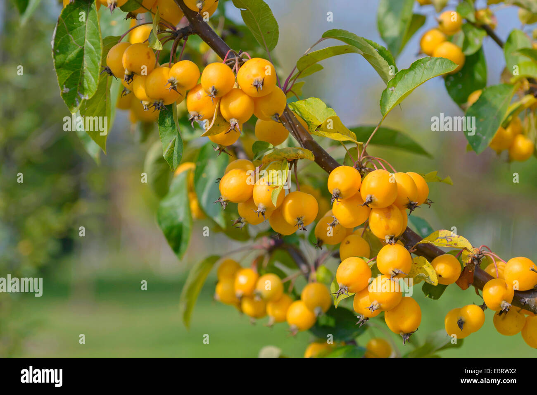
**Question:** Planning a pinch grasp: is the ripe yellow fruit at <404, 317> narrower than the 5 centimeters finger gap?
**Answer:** yes

